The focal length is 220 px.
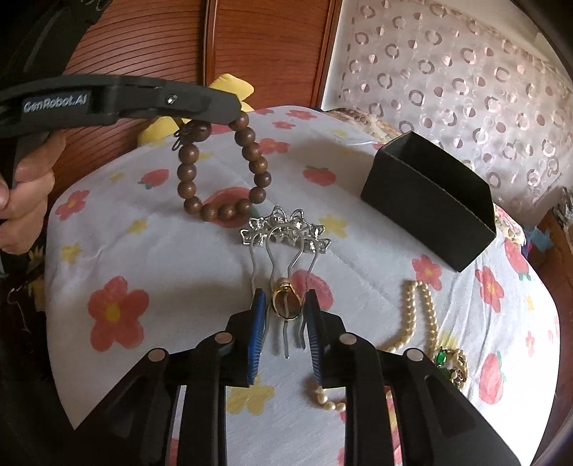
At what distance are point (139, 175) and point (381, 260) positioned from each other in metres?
0.254

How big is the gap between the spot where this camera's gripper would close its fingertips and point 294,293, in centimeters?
0.8

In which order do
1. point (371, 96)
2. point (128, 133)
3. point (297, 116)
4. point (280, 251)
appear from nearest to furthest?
point (280, 251) < point (297, 116) < point (128, 133) < point (371, 96)

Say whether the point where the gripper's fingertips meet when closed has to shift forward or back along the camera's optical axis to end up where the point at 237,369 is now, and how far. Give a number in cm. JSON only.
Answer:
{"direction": "back", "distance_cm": 6.3}

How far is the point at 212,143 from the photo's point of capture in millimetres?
248

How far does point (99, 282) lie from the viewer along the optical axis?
0.116 m

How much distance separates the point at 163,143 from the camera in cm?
24.6

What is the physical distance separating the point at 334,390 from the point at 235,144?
268 mm

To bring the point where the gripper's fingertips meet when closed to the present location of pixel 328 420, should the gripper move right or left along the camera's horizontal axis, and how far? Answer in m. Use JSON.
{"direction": "right", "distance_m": 0.022}

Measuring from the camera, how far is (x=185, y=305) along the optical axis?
0.120m

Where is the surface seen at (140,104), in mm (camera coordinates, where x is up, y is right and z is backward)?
(53, -57, -60)

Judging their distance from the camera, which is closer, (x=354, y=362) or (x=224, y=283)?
(x=354, y=362)

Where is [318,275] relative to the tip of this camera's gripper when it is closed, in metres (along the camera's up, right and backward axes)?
(0.014, 0.021, -0.016)

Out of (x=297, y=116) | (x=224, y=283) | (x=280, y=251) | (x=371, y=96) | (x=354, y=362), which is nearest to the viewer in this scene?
(x=354, y=362)

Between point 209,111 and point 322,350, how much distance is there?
120 millimetres

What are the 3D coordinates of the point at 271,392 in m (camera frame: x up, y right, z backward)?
(-0.078, -0.007, -0.096)

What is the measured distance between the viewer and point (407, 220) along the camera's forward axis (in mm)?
178

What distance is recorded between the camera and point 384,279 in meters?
0.148

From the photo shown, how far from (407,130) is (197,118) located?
2.086m

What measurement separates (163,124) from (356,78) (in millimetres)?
1938

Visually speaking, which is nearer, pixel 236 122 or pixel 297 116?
pixel 236 122

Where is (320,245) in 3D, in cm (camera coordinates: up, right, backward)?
(-0.2, 2.5, -15.5)

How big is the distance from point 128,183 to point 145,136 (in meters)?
0.373

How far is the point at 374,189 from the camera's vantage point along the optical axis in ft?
0.611

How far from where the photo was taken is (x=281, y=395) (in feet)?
0.311

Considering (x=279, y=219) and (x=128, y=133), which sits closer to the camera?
(x=279, y=219)

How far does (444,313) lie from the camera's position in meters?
0.132
